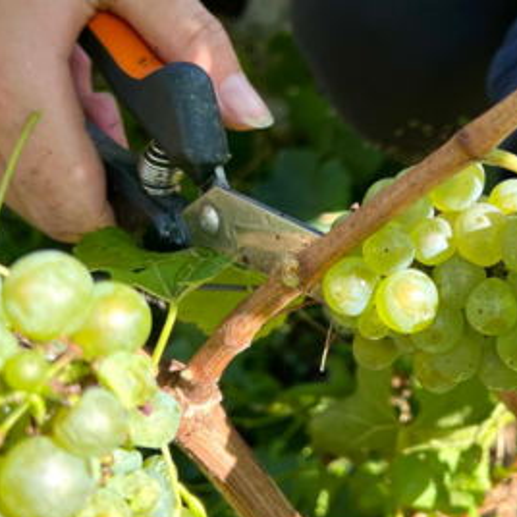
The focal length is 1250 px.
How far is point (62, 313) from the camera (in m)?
0.261
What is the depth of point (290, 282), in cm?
31.0
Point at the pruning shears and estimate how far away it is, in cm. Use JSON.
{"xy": [176, 157], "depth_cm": 39.2}
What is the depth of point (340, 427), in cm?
52.3
